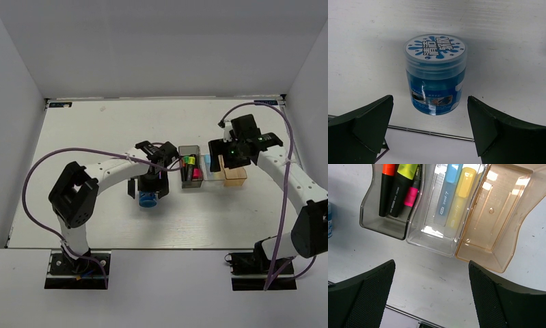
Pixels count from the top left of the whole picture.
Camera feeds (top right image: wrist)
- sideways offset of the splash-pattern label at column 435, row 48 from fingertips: Right by 0.6 cm
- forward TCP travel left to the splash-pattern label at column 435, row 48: 2.6 cm
